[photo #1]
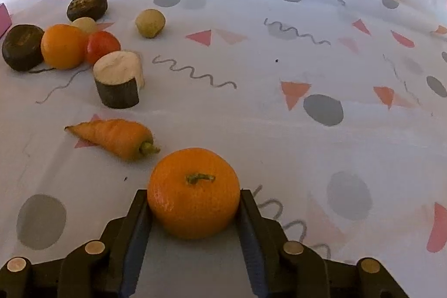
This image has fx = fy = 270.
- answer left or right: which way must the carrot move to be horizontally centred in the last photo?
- right
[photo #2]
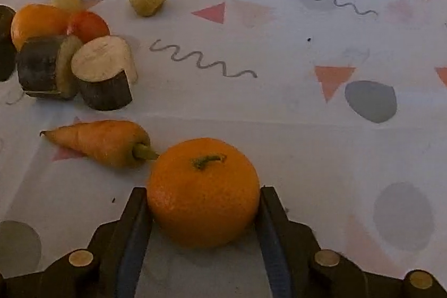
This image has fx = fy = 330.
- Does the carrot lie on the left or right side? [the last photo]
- left
